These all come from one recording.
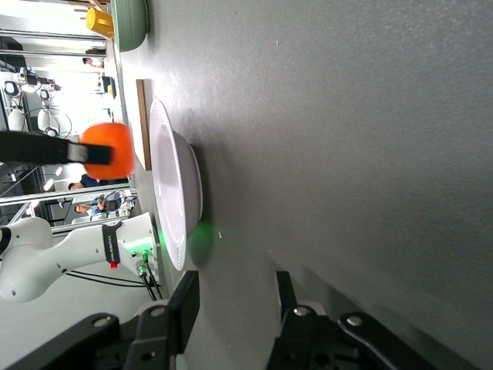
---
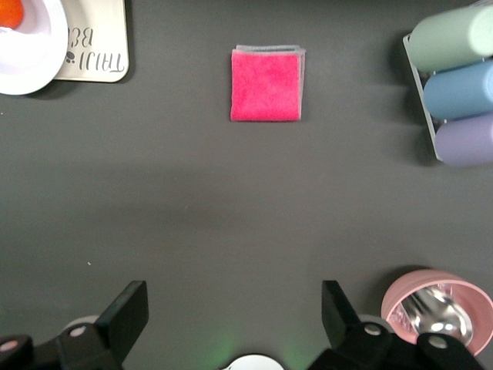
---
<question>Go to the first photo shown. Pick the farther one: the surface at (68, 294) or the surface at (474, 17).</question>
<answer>the surface at (68, 294)</answer>
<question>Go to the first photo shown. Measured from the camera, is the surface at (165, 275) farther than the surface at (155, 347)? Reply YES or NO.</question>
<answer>YES</answer>
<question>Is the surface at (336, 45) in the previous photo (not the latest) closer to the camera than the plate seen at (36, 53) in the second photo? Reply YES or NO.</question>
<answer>YES</answer>
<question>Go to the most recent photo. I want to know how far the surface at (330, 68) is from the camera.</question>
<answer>~19.8 inches</answer>
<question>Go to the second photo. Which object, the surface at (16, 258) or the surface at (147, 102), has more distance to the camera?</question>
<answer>the surface at (16, 258)</answer>
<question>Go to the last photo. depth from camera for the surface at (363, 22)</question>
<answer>~18.9 inches</answer>
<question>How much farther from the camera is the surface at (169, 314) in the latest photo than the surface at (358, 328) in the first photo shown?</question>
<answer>22.1 inches</answer>
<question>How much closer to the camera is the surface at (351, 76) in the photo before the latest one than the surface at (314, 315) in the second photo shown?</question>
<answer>20.6 inches</answer>
